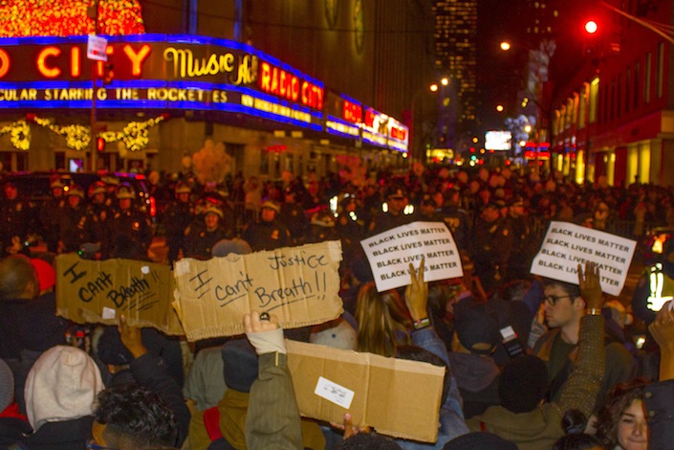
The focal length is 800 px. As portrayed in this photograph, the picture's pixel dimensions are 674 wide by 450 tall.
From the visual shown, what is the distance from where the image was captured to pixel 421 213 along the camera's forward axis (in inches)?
528

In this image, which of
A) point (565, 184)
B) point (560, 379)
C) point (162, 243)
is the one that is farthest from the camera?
point (565, 184)

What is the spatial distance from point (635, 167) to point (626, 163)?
2765 millimetres

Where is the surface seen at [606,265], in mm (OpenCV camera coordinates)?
(1840, 277, 5471)

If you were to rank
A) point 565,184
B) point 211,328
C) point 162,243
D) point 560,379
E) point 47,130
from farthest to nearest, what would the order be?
point 47,130 → point 565,184 → point 162,243 → point 560,379 → point 211,328

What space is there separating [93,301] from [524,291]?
3.79 m

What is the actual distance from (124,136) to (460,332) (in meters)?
29.6

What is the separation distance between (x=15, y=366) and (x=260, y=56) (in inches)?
1100

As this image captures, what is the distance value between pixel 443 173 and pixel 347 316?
3562cm

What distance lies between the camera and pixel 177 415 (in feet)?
13.6

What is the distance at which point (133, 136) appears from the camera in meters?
32.7

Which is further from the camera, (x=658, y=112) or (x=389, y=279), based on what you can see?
(x=658, y=112)

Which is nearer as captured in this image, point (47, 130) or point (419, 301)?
point (419, 301)

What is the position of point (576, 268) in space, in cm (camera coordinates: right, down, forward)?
(164, 30, 550)

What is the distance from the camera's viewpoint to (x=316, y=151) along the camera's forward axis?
54285 mm

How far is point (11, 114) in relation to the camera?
3327 cm

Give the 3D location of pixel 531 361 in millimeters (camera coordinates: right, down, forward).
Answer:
(998, 701, 4125)

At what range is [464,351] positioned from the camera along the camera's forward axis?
5146 millimetres

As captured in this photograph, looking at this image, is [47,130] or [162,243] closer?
[162,243]

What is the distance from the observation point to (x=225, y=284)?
13.5ft

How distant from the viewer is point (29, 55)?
3074cm

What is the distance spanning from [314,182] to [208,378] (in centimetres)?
2295

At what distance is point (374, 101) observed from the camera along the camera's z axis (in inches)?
2821
